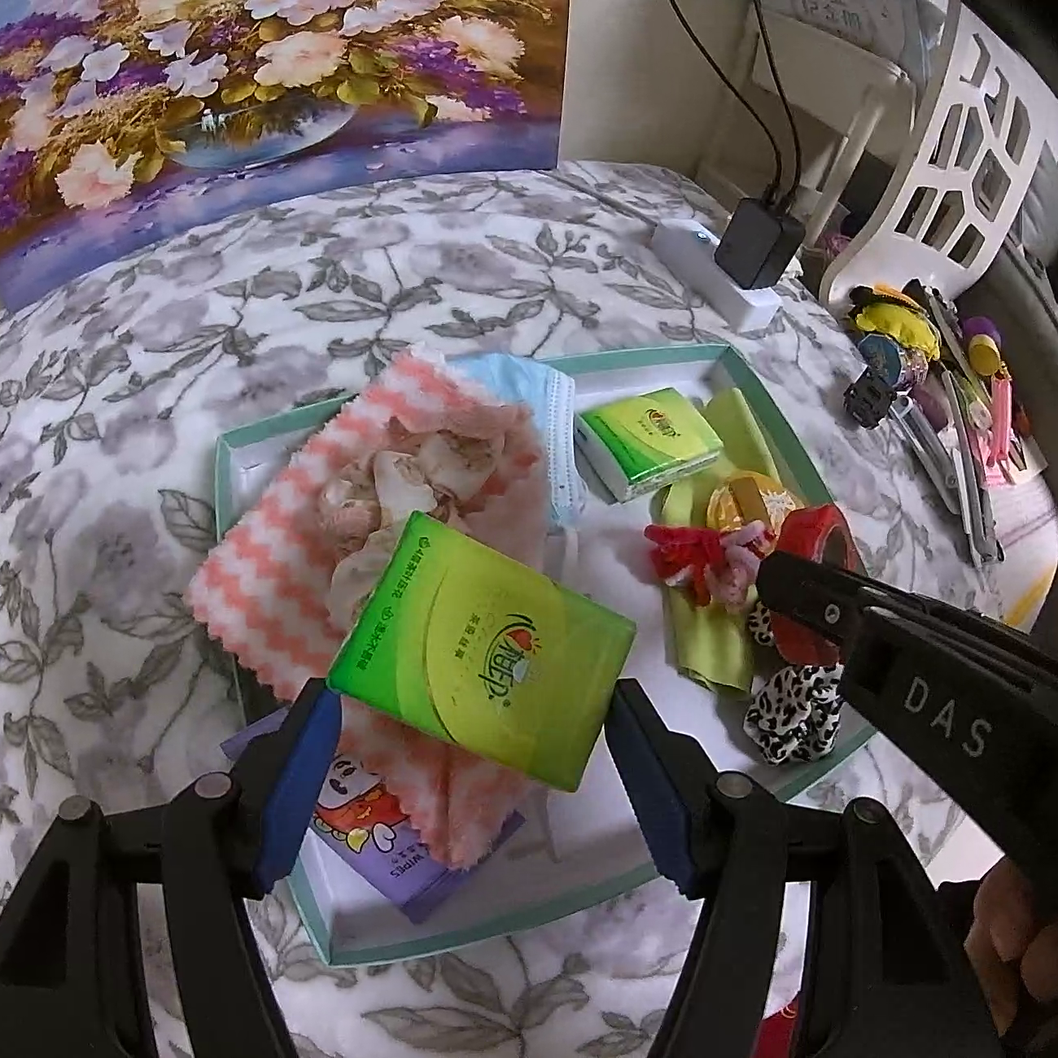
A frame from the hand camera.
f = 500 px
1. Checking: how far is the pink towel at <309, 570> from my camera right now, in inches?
7.0 inches
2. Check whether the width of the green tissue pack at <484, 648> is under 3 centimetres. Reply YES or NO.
NO
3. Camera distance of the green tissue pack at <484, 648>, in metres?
0.111 metres
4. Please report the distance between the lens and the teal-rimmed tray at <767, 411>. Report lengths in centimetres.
24.4 centimetres
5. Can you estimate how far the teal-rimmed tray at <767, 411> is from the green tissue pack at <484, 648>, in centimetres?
23.9 centimetres
